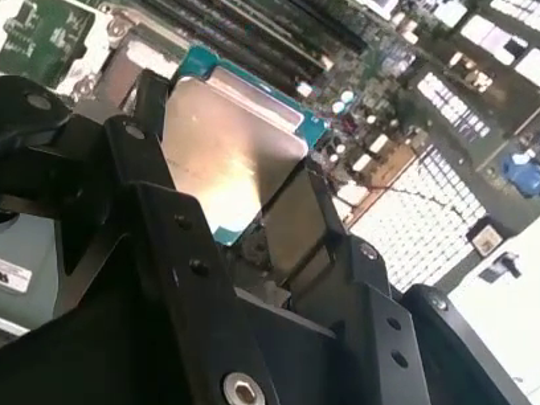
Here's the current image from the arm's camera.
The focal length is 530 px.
Measure the point at (x=323, y=314) to the point at (x=230, y=201), straight line. (in inches) Round it. Digits only.

2

How far back from the lens is the point at (x=478, y=211)? (in inches) Round it. Digits only.

11

Report the depth value at the point at (x=199, y=88). (in inches) Round it. Digits only.

5

Work out how far the point at (x=498, y=156) is from the camera's viewpoint. (in inches) Round it. Digits only.

10

